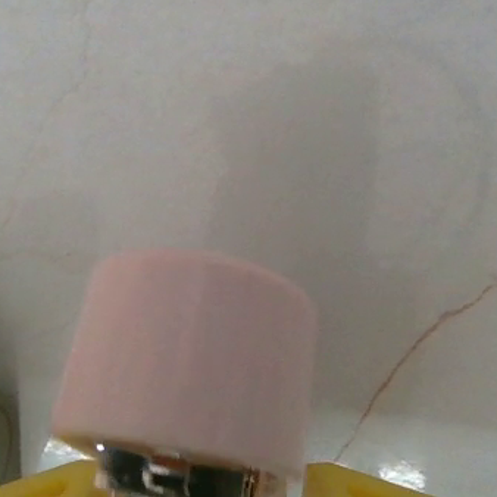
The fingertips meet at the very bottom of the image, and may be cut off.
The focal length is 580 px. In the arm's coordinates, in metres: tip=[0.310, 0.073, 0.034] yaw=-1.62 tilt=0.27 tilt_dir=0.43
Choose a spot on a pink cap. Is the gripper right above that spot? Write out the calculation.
Pink cap: at (186, 358)
Where the gripper would land: (206, 488)
Error right in the image ≈ 0.000 m
Error up in the image ≈ 0.030 m
Image right, in the arm's axes = (cos(yaw), sin(yaw)) = (cos(-1.62), sin(-1.62)) = (-0.049, -0.999)
Image up, in the arm's axes = (-sin(yaw), cos(yaw)) = (0.999, -0.049)
Move = error right × image right + error up × image up = 0.000 × (-0.049, -0.999) + 0.030 × (0.999, -0.049) = (0.030, -0.001) m
Goal = tip + move = (0.310, 0.073) + (0.030, -0.001) = (0.340, 0.072) m
Distance to move = √(0.030² + (-0.001)²) = 0.030 m
Lined up (within 0.02 m)? 0.030 ≥ 0.02, so no
